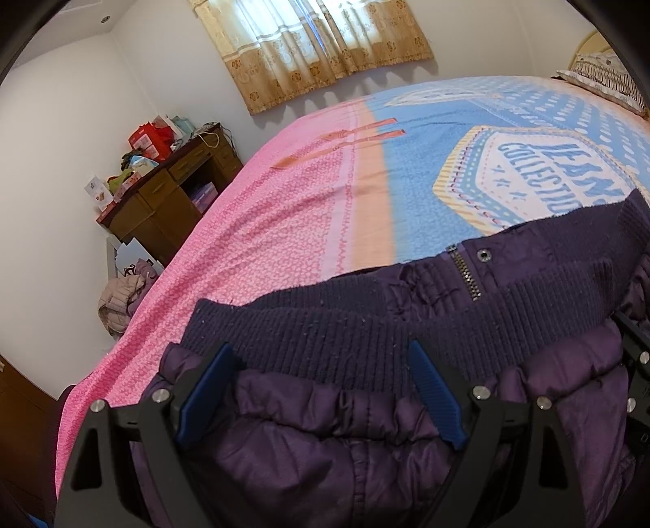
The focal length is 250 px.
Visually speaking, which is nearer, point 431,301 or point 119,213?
point 431,301

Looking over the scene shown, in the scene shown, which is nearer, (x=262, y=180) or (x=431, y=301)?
(x=431, y=301)

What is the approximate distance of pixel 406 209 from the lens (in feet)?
0.733

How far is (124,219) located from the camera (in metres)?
1.160

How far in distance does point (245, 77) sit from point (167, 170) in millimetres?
921

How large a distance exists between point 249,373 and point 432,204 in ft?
0.702

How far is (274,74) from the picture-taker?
1.312 metres

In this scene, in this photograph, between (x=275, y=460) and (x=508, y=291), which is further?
(x=508, y=291)

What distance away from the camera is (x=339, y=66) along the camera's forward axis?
1217 millimetres

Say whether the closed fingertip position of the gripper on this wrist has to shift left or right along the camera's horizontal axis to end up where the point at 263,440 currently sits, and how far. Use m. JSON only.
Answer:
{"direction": "left", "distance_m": 0.022}

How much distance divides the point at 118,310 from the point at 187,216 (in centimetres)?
72.9

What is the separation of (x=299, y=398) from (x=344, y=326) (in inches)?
1.65

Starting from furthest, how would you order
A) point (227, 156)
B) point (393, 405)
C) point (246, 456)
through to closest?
point (227, 156)
point (393, 405)
point (246, 456)

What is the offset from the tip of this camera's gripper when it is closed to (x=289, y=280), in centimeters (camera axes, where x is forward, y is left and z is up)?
(9.1, 2.7, 3.1)

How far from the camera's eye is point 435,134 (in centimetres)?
32.3

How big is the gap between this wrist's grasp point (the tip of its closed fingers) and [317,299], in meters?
0.027

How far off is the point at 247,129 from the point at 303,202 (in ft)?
6.219

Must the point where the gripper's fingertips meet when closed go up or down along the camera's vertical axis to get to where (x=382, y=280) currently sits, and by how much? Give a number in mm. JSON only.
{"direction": "up", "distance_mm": 32}

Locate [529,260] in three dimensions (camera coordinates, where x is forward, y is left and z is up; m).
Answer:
(0.117, -0.138, 0.010)

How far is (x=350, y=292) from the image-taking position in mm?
147

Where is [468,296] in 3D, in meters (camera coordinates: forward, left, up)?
(0.122, -0.086, -0.012)

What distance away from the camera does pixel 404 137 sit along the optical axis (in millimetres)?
354

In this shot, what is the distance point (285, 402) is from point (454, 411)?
67mm

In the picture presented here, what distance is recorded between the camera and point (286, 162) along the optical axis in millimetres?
477

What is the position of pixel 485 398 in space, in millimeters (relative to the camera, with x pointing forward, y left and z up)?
(59, -54, -40)

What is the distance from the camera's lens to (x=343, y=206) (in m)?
0.268

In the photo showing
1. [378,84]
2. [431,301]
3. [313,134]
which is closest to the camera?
[431,301]
